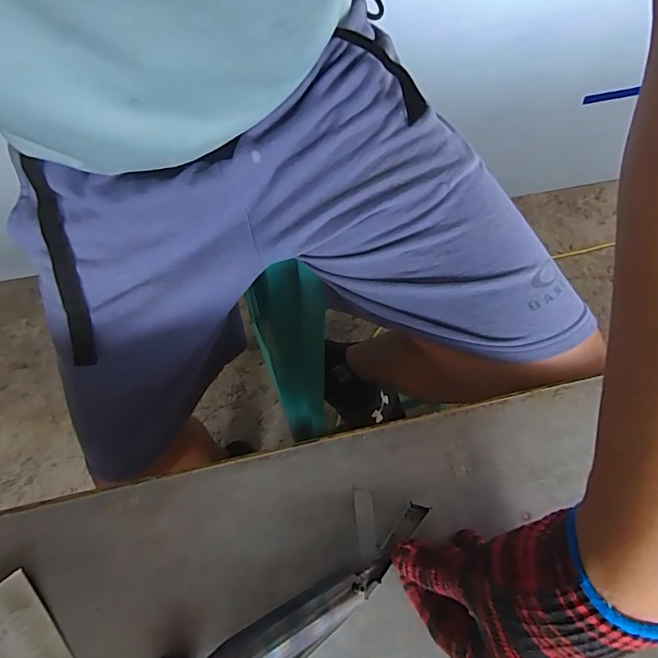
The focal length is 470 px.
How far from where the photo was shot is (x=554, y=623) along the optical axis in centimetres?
20.4

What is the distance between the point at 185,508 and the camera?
1.130ft

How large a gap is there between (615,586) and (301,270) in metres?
0.39

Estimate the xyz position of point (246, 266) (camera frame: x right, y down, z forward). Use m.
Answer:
(-0.077, -0.059, 0.444)

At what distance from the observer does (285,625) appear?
0.825ft

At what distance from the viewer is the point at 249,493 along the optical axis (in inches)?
13.46

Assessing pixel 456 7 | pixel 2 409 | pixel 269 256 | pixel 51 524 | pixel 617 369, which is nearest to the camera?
pixel 617 369

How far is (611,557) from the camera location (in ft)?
0.63

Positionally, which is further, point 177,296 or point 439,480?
point 177,296

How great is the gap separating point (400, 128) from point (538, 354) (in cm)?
22.3

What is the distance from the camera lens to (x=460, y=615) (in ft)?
0.88

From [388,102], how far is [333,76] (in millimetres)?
53

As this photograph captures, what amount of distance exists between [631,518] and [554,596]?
0.05m

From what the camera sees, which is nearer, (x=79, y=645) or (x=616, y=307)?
(x=616, y=307)

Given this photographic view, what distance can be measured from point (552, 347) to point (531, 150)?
0.93 meters

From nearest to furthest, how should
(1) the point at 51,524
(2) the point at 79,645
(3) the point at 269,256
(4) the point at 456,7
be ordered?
(2) the point at 79,645 → (1) the point at 51,524 → (3) the point at 269,256 → (4) the point at 456,7

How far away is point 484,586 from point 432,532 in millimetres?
88

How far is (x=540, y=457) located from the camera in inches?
13.63

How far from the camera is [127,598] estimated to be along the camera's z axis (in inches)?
12.59

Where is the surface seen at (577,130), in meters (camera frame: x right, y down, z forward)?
(0.564, -0.450, 1.072)

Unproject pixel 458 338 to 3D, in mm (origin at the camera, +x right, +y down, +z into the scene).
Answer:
(112, 9, 410)

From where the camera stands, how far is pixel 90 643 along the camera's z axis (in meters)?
0.31

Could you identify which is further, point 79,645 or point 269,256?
point 269,256
